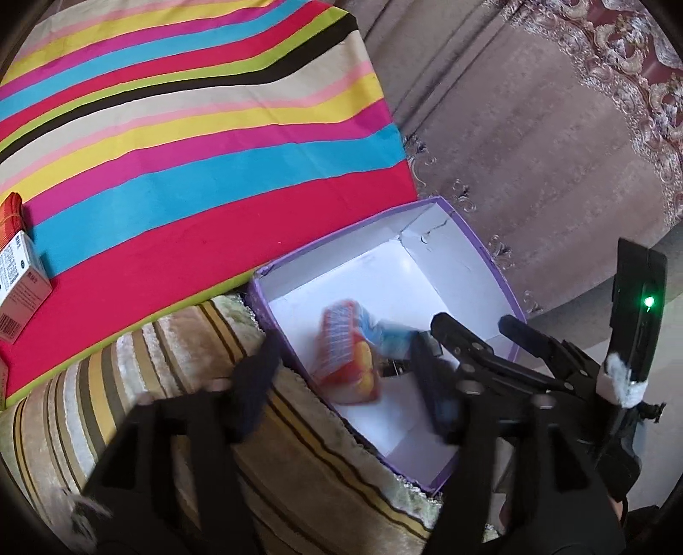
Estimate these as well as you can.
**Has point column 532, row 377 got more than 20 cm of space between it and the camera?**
no

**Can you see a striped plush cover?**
yes

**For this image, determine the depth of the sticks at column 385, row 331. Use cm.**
not in this picture

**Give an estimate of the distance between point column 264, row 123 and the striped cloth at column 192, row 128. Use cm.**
9.1

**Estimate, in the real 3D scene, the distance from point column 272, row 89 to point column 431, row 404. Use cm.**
43.6

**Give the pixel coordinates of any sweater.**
not visible

